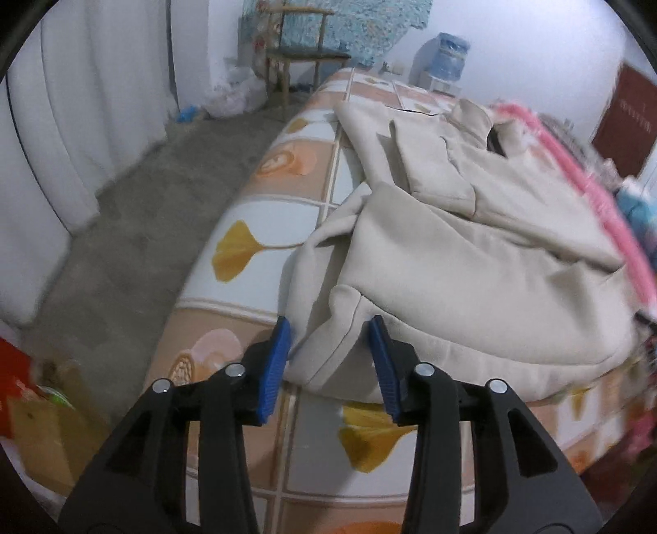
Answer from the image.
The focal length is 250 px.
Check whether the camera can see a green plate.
No
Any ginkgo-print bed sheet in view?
Yes
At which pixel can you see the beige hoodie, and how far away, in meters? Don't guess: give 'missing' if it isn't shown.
[472, 255], 0.155 m
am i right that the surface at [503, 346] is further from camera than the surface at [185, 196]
No
